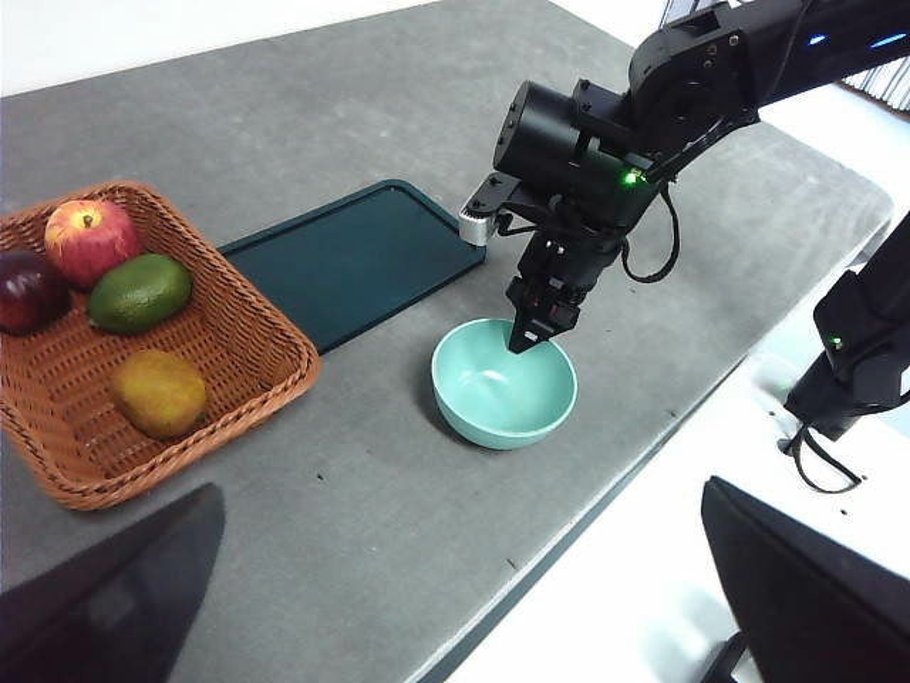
The width across the red apple at pixel (x=90, y=235) works out to 2.8 inches.
To fit around the green fruit at pixel (x=140, y=292), the fingers should spread 2.2 inches.
The image puts the dark purple fruit at pixel (x=27, y=292) at a depth of 19.6 inches.
Along the camera's viewing axis, the wicker basket at pixel (x=256, y=357) is 20.8 inches out.
